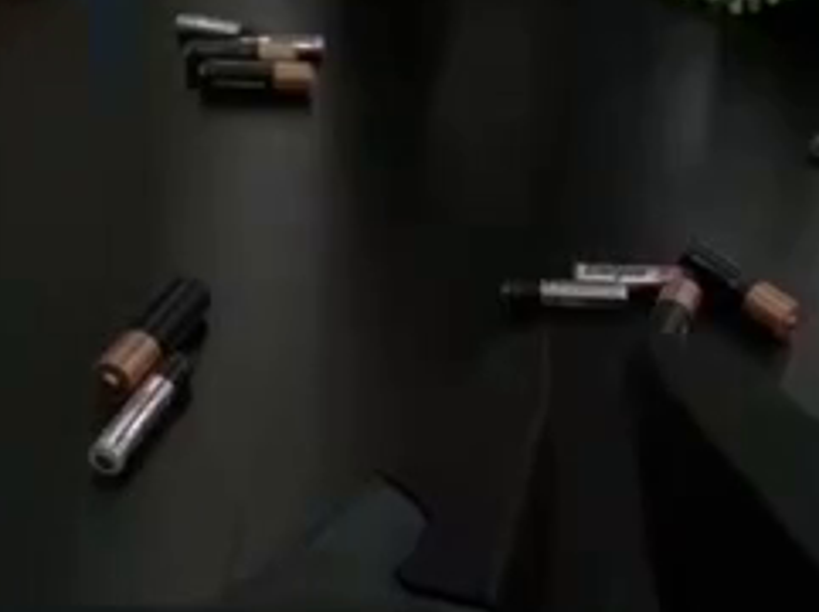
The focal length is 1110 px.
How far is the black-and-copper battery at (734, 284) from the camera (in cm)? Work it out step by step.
Physical size: about 4.9 cm
Edges: (685, 252), (795, 325)
Size in pixels = sqrt((795 - 685)^2 + (325 - 252)^2) = 132 px
Distance = focal length * physical size / size in pixels = 1110 * 4.9 / 132 = 41.2 cm
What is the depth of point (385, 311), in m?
0.371
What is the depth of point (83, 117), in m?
0.457
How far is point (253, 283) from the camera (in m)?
0.375
